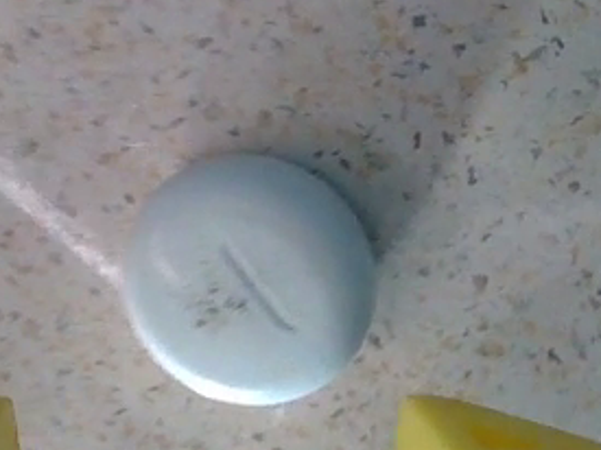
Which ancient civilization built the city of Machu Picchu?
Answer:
Machu Picchu was built by the Inca civilization.
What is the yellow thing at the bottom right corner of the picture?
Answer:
Part of your gripper
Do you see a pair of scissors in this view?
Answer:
No, there are no scissors in view.
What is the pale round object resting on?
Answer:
The pale round object is on a speckled surface.
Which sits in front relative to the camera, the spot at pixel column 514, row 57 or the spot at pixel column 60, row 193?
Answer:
the spot at pixel column 514, row 57
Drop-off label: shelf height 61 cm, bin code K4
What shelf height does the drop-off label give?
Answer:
The label gives a shelf height of 61 cm.
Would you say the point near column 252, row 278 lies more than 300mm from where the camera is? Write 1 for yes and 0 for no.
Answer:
0
